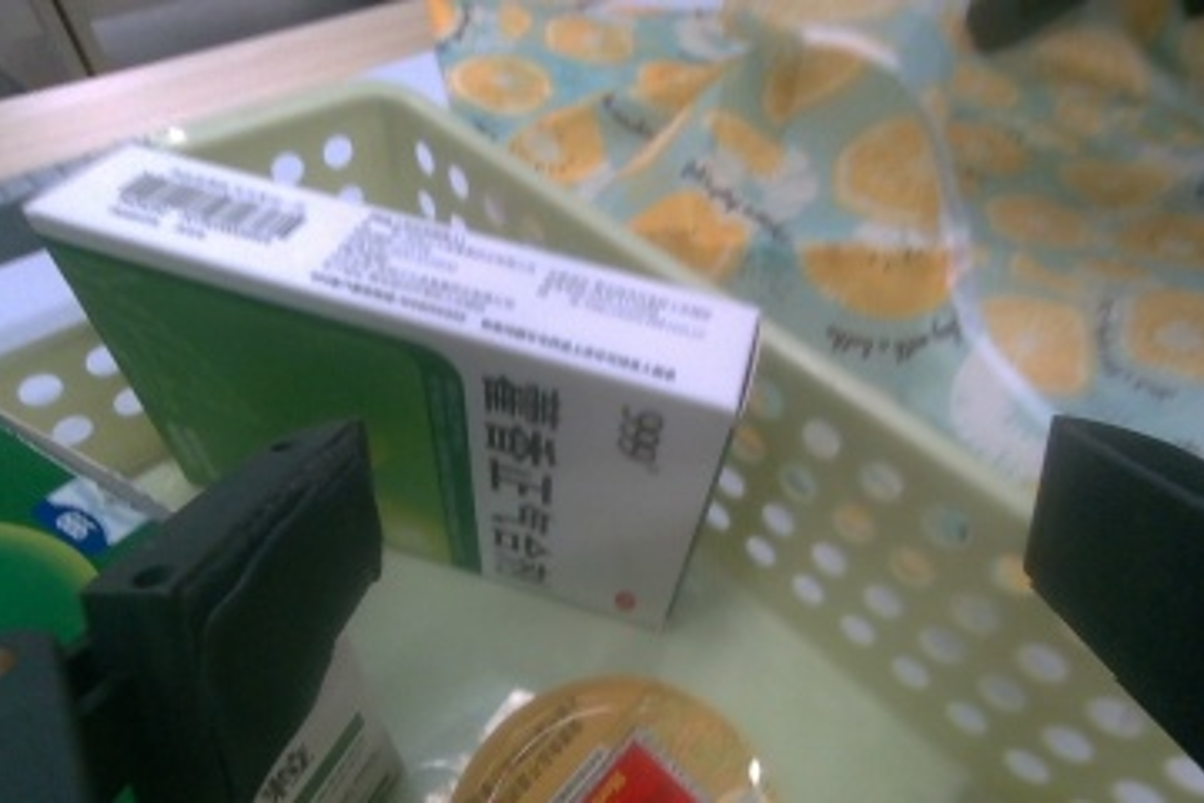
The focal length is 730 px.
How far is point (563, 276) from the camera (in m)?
0.141
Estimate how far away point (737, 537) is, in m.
0.192
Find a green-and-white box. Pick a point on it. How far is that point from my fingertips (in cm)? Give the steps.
Where the fingertips would meet: pixel (691, 450), depth ≈ 11.4 cm
Green-and-white box: pixel (423, 403), depth ≈ 14.5 cm
Forward = object depth − fingertip depth = 14.5 − 11.4 = 3.1 cm
Right of the fingertips ≈ -5.1 cm
Down from the fingertips ≈ -0.7 cm
Total distance = √(forward² + right² + down²) = √(3.1² + (-5.1)² + (-0.7)²) = 6.0 cm
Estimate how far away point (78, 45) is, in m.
1.196
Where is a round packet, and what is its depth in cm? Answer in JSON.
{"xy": [623, 754], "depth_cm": 15.1}
